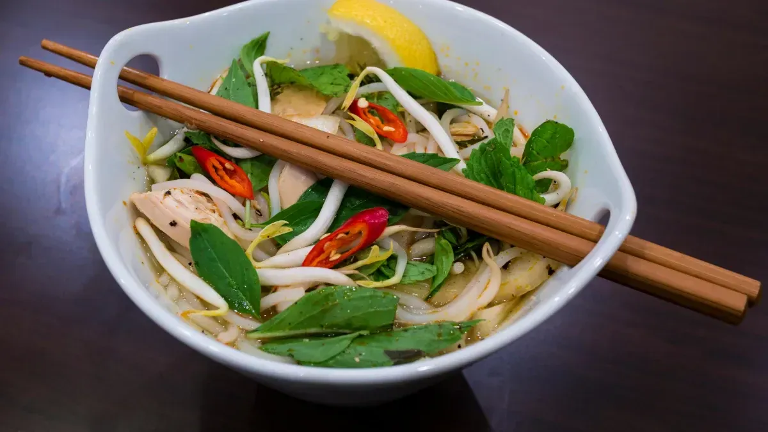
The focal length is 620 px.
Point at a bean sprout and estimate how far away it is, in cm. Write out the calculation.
Position in the image: (235, 150)
Opposite edges: (210, 139), (260, 153)
Apparent size = √((260 - 210)² + (153 - 139)²) = 52 px
True size ≈ 1.8 cm
Depth = focal length × true size / apparent size = 620 × 1.8 / 52 = 21.5 cm
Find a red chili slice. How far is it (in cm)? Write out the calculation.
Position in the image: (349, 238)
Opposite edges: (304, 266), (388, 212)
Apparent size = √((388 - 304)² + (266 - 212)²) = 100 px
True size ≈ 3.1 cm
Depth = focal length × true size / apparent size = 620 × 3.1 / 100 = 19.2 cm
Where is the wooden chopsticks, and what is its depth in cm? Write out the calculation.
Position in the image: (429, 191)
Opposite edges: (20, 62), (745, 304)
Apparent size = √((745 - 20)² + (304 - 62)²) = 764 px
True size ≈ 23.7 cm
Depth = focal length × true size / apparent size = 620 × 23.7 / 764 = 19.2 cm
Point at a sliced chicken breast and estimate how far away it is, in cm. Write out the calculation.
Position in the image: (179, 211)
Opposite edges: (130, 201), (226, 223)
Apparent size = √((226 - 130)² + (223 - 201)²) = 98 px
True size ≈ 3.1 cm
Depth = focal length × true size / apparent size = 620 × 3.1 / 98 = 19.6 cm
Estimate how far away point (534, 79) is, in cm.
22.8
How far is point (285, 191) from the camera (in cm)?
20.8
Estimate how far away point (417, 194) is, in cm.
19.3
